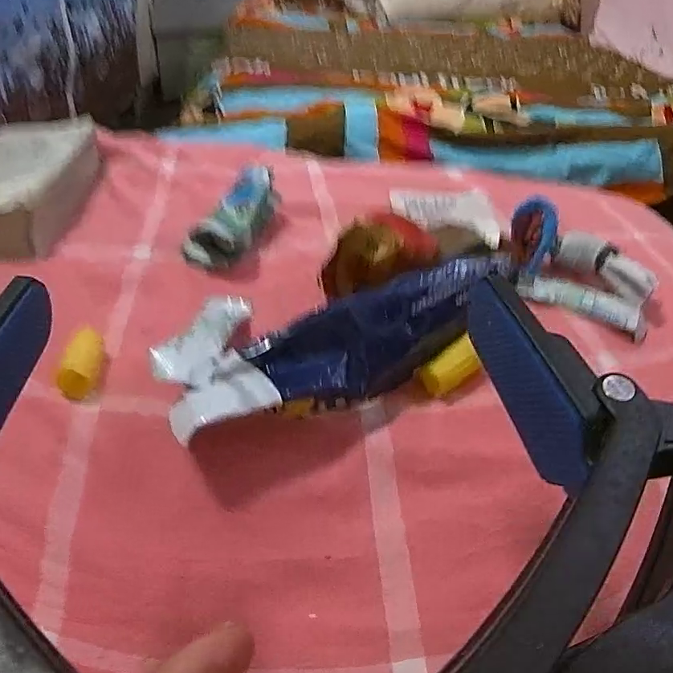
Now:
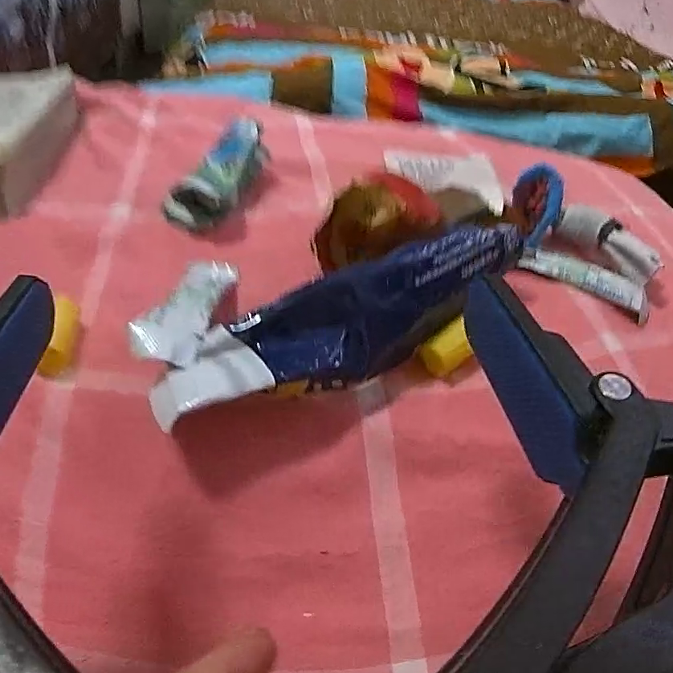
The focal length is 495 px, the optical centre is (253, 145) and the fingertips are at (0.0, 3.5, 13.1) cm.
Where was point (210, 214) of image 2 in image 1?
[225, 255]
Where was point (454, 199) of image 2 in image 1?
[452, 235]
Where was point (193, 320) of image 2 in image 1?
[209, 347]
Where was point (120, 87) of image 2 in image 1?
[139, 137]
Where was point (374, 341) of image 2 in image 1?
[374, 365]
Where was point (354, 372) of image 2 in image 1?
[356, 391]
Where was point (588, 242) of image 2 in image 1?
[585, 268]
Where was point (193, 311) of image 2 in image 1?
[209, 340]
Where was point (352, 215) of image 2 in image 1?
[356, 251]
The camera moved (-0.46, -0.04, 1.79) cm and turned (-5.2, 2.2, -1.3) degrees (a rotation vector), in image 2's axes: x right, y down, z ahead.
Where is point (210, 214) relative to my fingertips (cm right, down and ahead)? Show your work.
Match in image 1: (225, 255)
Lens distortion: small
Corrected for the turn = (225, 255) rotated by (5.2, -2.2, 1.3) degrees = (205, 208)
Disparity in y = 208 - 214 = -6 px, too small to triangulate
Estimated depth ≈ 22.7 cm
Right of the camera = (x - centre x) * depth / focal length = (210 - 253) * 22.7 / 495 = -2.0 cm
Down from the camera = (y - centre y) * depth / focal length = (214 - 145) * 22.7 / 495 = 3.2 cm
Offset = (right, down, depth) - fingertips = (-2.0, 3.2, 22.7) - (0.0, 3.5, 13.1) = (-2.0, -0.3, 9.6) cm
Between the fingers? no
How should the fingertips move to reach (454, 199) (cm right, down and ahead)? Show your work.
Match in image 1: (452, 235)
Lens distortion: large, but it has little effect on this depth
Corrected for the turn = (452, 235) rotated by (5.2, -2.2, 1.3) degrees = (426, 192)
Disparity in x = 426 - 454 = -28 px
Pixels from centre = 426 - 253 = 173 px
Depth = (focal length * move right - pixels from centre * move ahead) / disparity = (495 * (-0.46) - 173 * 1.79) / (-28) = (-227.7 - 309.67) / (-28) = -537.37 / (-28) = 19.2 cm
Right of the camera ≈ 8.3 cm
Down from the camera ≈ 2.3 cm
Offset = (right, down, depth) - fingertips = (8.3, 2.3, 19.2) - (0.0, 3.5, 13.1) = (8.3, -1.2, 6.1) cm
Between the fingers? no
